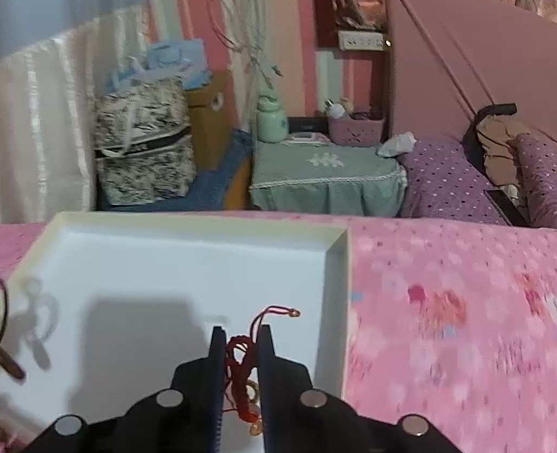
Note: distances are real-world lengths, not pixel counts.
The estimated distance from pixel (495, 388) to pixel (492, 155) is 36 inches.
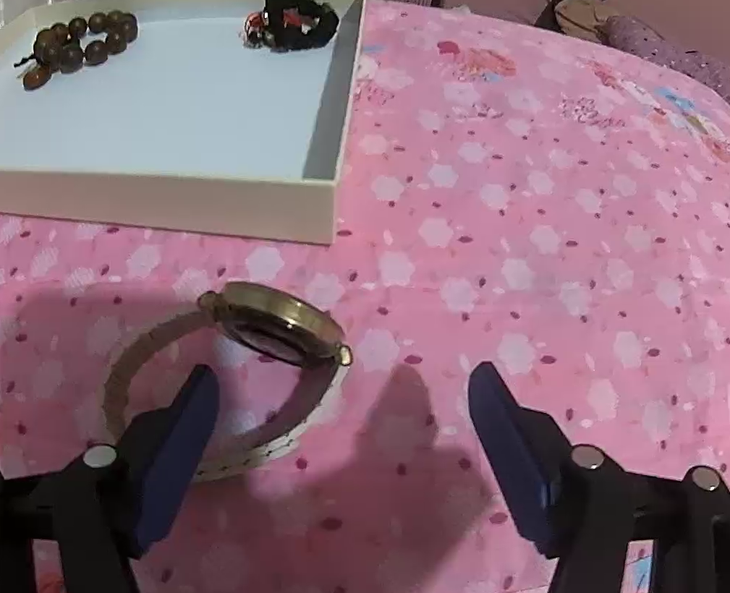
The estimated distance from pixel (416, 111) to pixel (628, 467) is 8 inches.
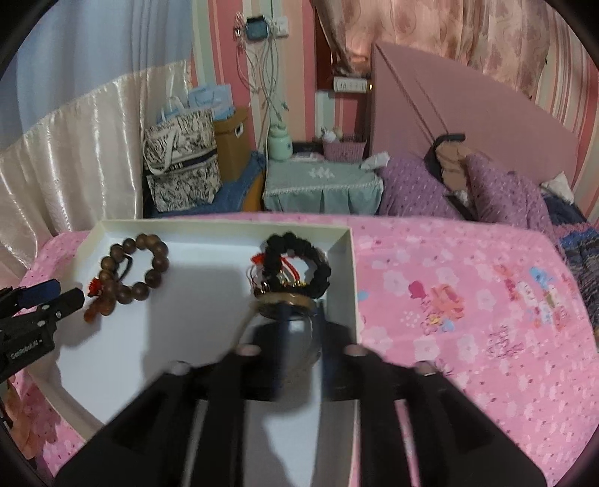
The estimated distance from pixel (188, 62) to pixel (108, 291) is 42 inches.
